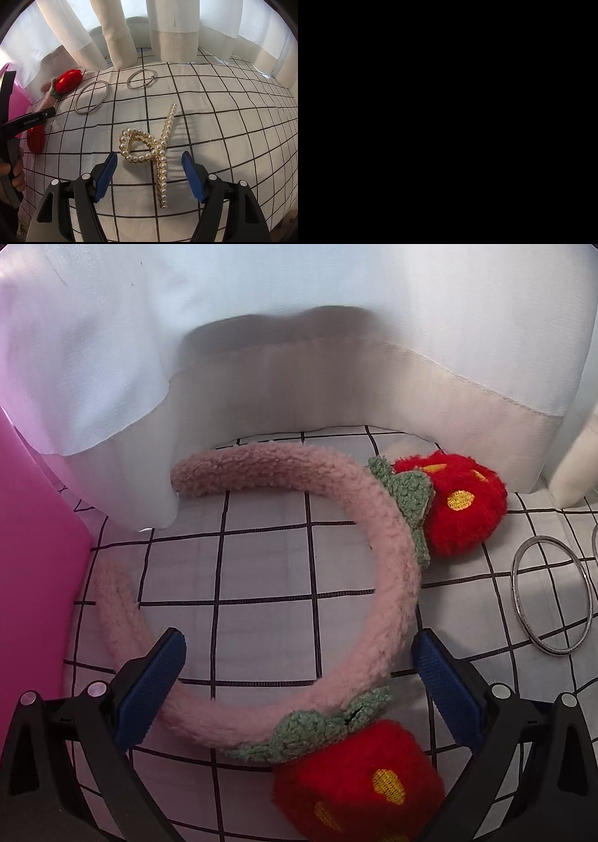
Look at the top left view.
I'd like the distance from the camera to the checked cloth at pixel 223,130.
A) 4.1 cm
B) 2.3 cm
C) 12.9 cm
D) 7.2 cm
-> C
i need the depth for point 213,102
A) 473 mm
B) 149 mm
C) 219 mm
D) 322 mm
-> B
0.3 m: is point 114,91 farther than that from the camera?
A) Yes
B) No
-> B
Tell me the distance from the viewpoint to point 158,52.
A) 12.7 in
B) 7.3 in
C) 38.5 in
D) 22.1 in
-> B
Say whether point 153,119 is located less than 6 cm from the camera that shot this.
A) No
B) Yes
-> A
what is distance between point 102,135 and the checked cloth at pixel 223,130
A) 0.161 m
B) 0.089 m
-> A
